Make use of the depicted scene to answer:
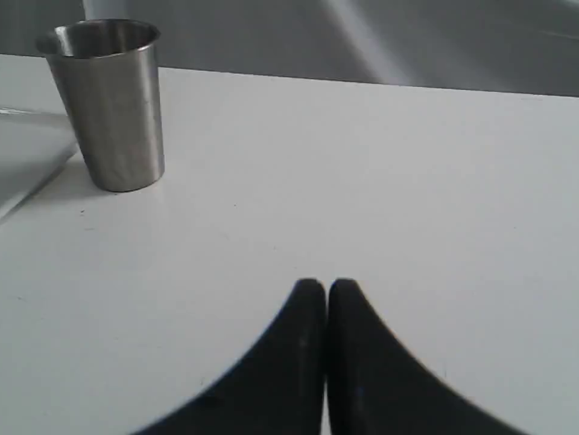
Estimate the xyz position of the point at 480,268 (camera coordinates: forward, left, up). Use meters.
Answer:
(0.399, -0.143, -0.038)

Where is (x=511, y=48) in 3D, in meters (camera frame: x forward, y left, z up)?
(1.137, -0.480, 0.364)

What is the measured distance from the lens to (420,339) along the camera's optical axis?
1.124ft

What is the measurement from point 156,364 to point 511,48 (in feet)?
3.546

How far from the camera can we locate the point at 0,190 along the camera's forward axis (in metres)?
0.468

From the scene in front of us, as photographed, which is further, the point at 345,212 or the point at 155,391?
the point at 345,212

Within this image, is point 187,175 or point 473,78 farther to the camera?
point 473,78

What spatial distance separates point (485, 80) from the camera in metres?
1.183

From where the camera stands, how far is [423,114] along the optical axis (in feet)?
2.022

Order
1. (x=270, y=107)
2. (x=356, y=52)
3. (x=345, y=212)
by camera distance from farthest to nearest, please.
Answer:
(x=356, y=52) → (x=270, y=107) → (x=345, y=212)

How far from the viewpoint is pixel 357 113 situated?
61.2 cm

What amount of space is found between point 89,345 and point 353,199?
240 mm

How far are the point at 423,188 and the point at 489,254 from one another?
98 mm

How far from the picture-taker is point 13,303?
0.365m

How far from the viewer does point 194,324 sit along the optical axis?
0.352m

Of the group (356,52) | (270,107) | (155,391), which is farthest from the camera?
(356,52)

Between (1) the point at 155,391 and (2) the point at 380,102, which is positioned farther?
(2) the point at 380,102

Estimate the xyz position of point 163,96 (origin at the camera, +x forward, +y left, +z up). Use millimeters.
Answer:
(632, 146, 139)

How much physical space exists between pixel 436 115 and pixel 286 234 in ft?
0.934

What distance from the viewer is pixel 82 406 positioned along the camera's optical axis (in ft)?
0.989

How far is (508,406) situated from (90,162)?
0.362 metres

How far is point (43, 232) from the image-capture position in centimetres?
42.5

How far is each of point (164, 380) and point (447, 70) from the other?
1.047 m
